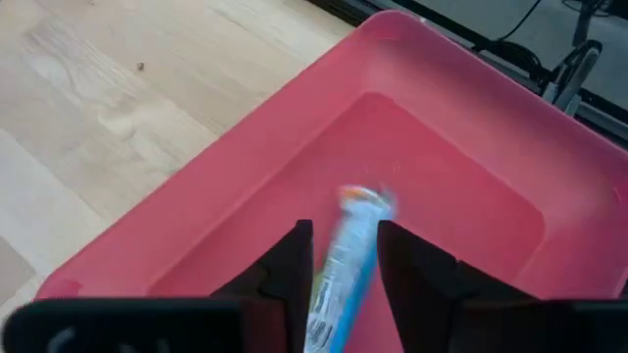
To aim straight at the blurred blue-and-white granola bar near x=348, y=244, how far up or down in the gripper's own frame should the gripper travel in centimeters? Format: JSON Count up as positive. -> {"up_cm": -4.3}
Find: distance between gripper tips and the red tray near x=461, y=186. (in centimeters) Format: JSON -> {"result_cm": 15.7}
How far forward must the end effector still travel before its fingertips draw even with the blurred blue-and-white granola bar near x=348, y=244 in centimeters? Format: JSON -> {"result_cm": 5.9}
